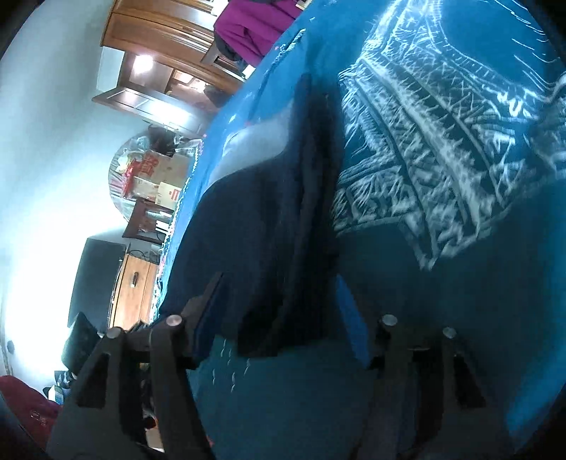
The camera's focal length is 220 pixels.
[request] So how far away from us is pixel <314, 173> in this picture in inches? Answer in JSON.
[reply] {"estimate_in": 6.9}
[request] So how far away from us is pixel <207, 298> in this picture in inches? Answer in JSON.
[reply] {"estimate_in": 3.6}
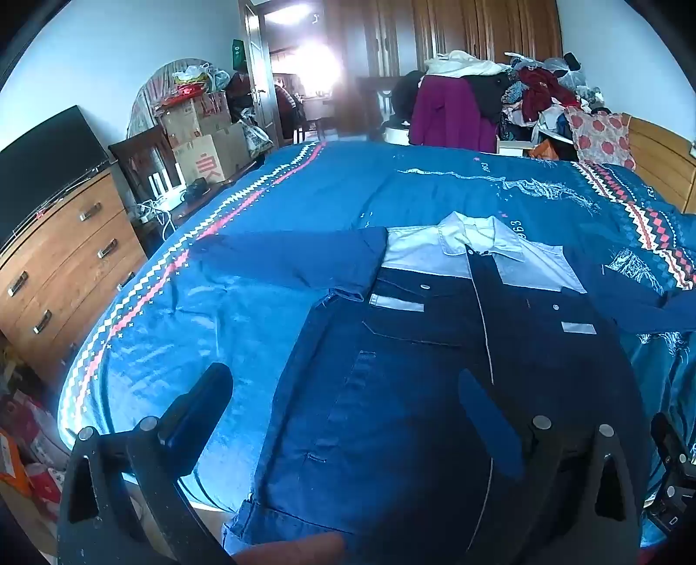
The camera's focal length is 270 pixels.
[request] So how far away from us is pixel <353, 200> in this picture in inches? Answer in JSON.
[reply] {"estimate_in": 26.8}
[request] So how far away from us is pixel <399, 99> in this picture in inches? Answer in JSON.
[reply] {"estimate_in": 56.2}
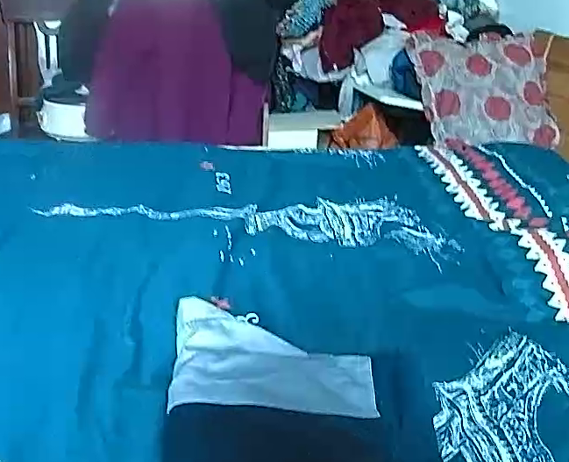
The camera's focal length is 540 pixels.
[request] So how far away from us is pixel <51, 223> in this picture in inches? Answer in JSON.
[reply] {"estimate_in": 33.2}
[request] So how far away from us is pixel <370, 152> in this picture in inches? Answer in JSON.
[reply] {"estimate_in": 57.4}
